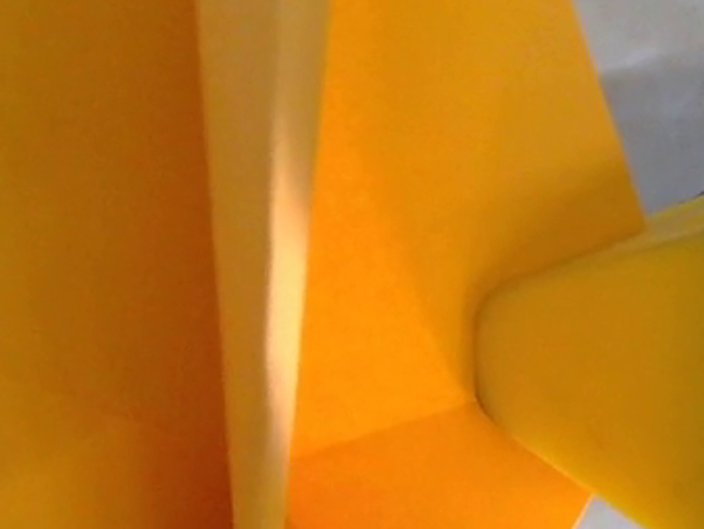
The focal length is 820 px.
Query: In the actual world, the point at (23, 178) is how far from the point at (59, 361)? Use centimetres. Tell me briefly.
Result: Looks like 2.0cm.
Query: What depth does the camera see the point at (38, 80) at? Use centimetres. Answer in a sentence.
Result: The point at (38, 80) sits about 9.1cm away.
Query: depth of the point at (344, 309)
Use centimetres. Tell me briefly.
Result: 10.0cm.
